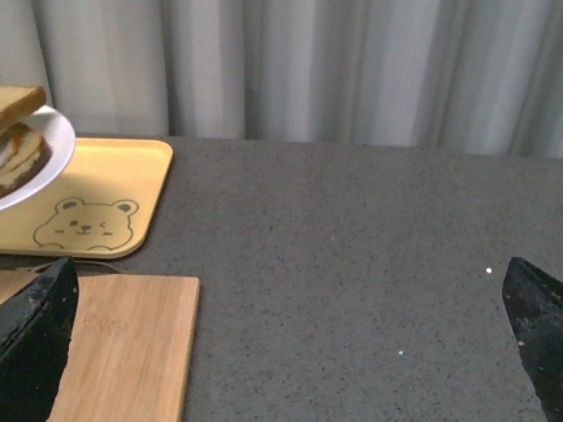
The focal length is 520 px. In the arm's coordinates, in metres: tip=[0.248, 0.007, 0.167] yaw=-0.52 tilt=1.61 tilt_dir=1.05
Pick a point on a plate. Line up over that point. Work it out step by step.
Plate: at (59, 146)
Going straight down, the gripper lands: below the image
Error right in the image: about -0.180 m
Error up in the image: about 0.350 m
Image right, in the arm's axes = (cos(yaw), sin(yaw)) = (cos(-0.52), sin(-0.52)) = (0.868, -0.497)
Image up, in the arm's axes = (-sin(yaw), cos(yaw)) = (0.497, 0.868)
Move = error right * image right + error up * image up = -0.180 * (0.868, -0.497) + 0.350 * (0.497, 0.868) = (0.018, 0.393) m
Target = tip + move = (0.248, 0.007) + (0.018, 0.393) = (0.266, 0.400) m
Length of the move = sqrt(0.018^2 + 0.393^2) = 0.393 m
Already lined up (within 0.02 m)? 0.393 >= 0.02, so no
